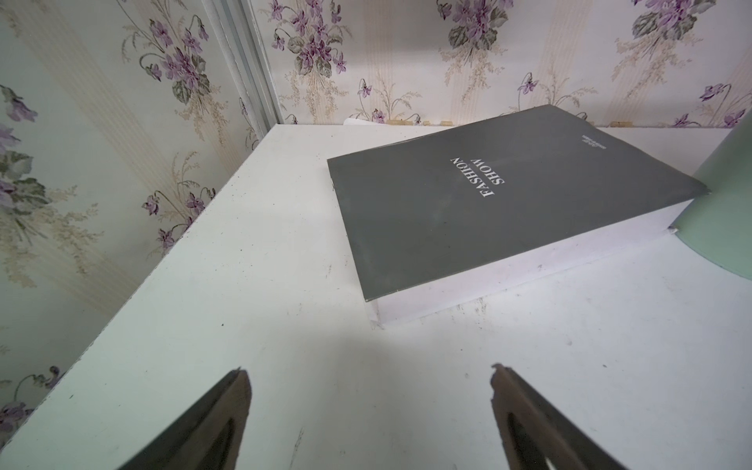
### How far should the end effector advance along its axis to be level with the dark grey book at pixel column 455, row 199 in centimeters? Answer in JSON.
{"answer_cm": 14}

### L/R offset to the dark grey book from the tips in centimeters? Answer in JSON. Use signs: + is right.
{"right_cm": 7}

